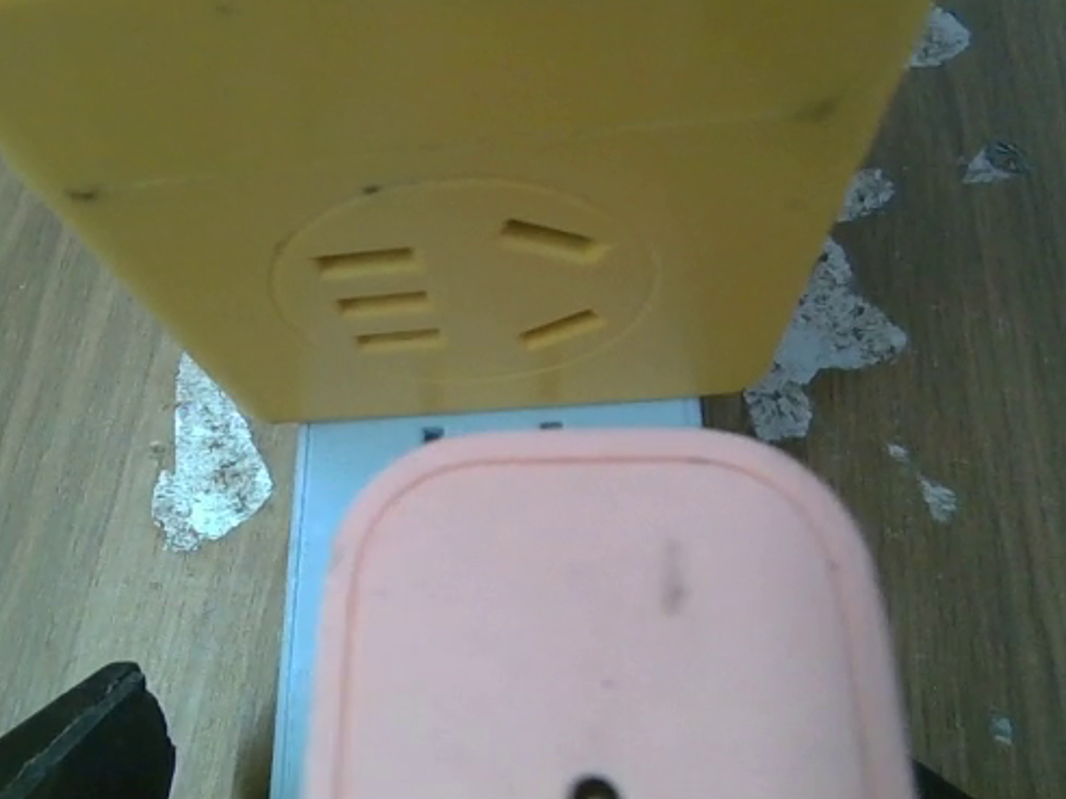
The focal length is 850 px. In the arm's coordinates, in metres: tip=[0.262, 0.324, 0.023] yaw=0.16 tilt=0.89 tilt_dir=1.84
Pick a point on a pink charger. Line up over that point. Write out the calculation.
Pink charger: at (607, 713)
Where the gripper would land: (434, 710)
Gap right in the picture ≈ 0.016 m
Gap up in the picture ≈ -0.006 m
Picture right, in the arm's axes = (cos(yaw), sin(yaw)) = (cos(0.16), sin(0.16)) = (0.987, 0.159)
Picture up, in the arm's axes = (-sin(yaw), cos(yaw)) = (-0.159, 0.987)
Move = gap right * picture right + gap up * picture up = 0.016 * (0.987, 0.159) + (-0.006) * (-0.159, 0.987) = (0.017, -0.003) m
Target = tip + move = (0.262, 0.324) + (0.017, -0.003) = (0.279, 0.321) m
Length of the move = sqrt(0.017^2 + (-0.003)^2) = 0.017 m
Lined up before the move (within 0.02 m)? 0.017 < 0.02, so yes
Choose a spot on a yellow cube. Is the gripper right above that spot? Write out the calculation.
Yellow cube: at (486, 150)
Where the gripper would land: (434, 710)
Gap right in the picture ≈ 0.013 m
Gap up in the picture ≈ 0.028 m
Picture right, in the arm's axes = (cos(yaw), sin(yaw)) = (cos(0.16), sin(0.16)) = (0.987, 0.159)
Picture up, in the arm's axes = (-sin(yaw), cos(yaw)) = (-0.159, 0.987)
Move = gap right * picture right + gap up * picture up = 0.013 * (0.987, 0.159) + 0.028 * (-0.159, 0.987) = (0.008, 0.030) m
Target = tip + move = (0.262, 0.324) + (0.008, 0.030) = (0.270, 0.354) m
Length of the move = sqrt(0.008^2 + 0.030^2) = 0.031 m
Lined up (within 0.02 m)? 0.031 >= 0.02, so no
